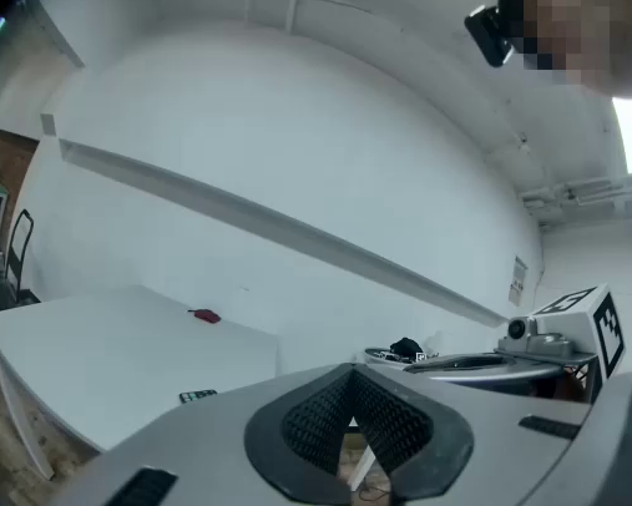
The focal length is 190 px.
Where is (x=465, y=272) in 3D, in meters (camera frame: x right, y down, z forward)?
(1.120, 0.123, 1.146)

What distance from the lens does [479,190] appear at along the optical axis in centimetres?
122.2

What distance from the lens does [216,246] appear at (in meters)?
1.019

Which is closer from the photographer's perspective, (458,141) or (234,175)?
(234,175)

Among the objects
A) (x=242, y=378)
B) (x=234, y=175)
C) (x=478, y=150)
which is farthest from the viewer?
(x=478, y=150)

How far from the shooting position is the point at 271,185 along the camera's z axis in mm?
951

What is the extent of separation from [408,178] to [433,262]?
0.573 m

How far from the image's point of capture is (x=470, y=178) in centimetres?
120.8

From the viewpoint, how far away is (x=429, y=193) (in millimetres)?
1114

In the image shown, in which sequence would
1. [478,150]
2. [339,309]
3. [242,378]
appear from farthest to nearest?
[478,150], [339,309], [242,378]

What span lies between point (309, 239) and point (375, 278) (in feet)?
1.549

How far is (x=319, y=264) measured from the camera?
1082mm

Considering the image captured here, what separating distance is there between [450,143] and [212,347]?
2.030 meters

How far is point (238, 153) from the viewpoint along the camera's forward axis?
93.8 cm

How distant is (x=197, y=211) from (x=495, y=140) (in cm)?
238.3

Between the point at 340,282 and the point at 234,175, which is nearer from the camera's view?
the point at 234,175

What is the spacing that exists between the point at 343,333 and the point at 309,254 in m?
0.527

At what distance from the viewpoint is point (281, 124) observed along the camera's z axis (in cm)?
97.9

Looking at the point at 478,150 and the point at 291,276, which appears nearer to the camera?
the point at 291,276

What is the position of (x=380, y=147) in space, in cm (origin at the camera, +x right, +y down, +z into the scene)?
(38.3, -67.0, 106.8)

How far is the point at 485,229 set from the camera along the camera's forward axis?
121.1 cm

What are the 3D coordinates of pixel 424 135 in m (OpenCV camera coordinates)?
(0.754, -0.892, 1.140)

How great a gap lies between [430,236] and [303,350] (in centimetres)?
109.8
